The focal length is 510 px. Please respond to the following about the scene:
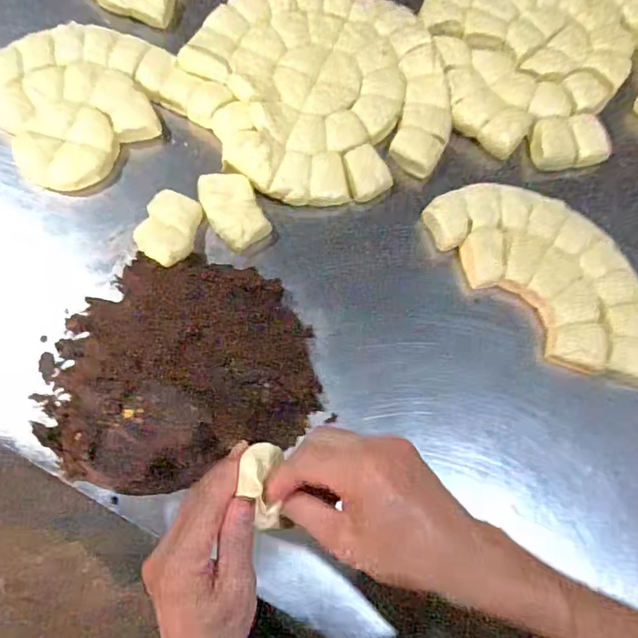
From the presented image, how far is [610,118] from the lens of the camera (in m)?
0.757

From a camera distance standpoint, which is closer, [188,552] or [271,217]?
[188,552]

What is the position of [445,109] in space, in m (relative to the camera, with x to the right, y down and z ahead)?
(0.153, -0.257, 0.697)

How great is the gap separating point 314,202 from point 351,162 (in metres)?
0.068

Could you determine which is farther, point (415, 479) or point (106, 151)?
point (106, 151)

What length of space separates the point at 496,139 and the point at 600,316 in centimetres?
24.9

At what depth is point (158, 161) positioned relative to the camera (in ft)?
2.121

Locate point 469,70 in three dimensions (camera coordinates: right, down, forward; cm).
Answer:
(18.6, -31.1, 71.8)

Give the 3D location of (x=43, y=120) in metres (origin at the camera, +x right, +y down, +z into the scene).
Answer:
(-0.331, -0.234, 0.609)

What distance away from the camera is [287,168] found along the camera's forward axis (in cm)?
63.4

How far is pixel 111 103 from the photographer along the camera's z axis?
25.01 inches

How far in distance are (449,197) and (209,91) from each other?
12.86 inches

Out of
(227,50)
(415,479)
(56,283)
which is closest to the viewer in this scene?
(415,479)

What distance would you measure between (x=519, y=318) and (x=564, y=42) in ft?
1.303

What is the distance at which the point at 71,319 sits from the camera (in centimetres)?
55.2

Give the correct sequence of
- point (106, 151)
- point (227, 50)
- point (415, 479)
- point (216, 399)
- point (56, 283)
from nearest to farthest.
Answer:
point (415, 479) < point (216, 399) < point (56, 283) < point (106, 151) < point (227, 50)

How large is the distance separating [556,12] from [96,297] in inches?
28.05

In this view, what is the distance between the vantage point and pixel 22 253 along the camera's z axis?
57.5cm

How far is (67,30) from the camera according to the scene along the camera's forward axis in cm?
65.7

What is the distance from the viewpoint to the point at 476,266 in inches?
24.65

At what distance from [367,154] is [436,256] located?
15.0 cm

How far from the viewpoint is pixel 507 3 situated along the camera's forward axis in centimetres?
77.3

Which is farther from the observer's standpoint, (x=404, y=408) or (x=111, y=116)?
(x=111, y=116)
